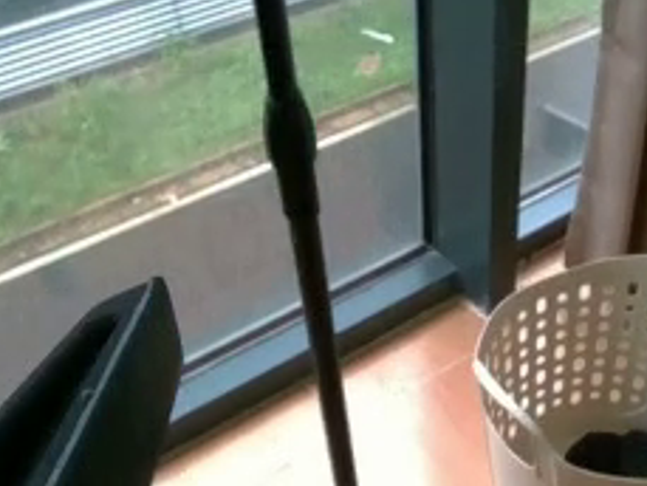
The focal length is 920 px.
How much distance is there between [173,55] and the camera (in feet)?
4.633

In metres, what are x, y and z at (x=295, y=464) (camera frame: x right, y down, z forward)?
(-0.043, 0.364, 1.498)

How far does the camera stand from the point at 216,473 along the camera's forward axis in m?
1.506

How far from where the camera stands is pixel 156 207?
153.0 centimetres

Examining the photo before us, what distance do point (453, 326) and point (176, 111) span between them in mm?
640

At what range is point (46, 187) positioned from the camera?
1.418 m

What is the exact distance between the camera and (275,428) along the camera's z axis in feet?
5.158

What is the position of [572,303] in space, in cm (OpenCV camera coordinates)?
(39.8, 9.6, 143.3)

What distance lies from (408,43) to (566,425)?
70.2 cm

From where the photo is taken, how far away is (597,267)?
140.1cm

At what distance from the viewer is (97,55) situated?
1354mm

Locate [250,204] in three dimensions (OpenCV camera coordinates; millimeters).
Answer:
(-118, -61, 1619)

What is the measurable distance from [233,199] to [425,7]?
0.451m

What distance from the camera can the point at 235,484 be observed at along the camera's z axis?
148.2 cm

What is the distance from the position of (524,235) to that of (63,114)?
0.888 meters

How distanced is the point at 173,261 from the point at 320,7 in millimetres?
478

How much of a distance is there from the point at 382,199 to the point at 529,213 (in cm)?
30.7

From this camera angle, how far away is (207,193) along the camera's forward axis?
1561 mm
